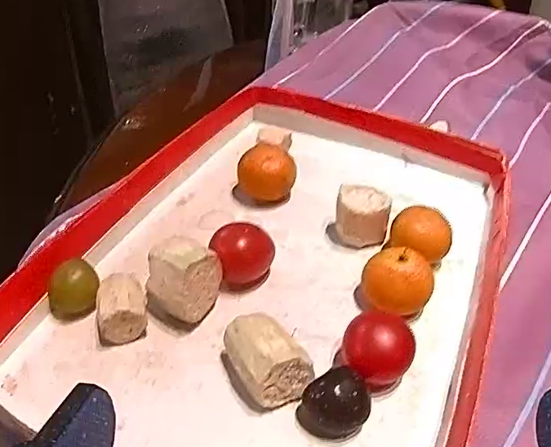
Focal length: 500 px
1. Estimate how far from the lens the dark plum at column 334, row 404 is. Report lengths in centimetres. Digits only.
17.8
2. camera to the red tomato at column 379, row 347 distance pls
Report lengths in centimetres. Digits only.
19.4
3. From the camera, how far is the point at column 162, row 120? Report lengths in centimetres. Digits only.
46.6
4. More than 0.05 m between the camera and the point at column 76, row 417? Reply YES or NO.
YES
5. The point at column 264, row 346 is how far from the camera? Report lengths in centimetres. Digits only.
19.1
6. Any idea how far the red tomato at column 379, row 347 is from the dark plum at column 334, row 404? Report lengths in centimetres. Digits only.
3.1
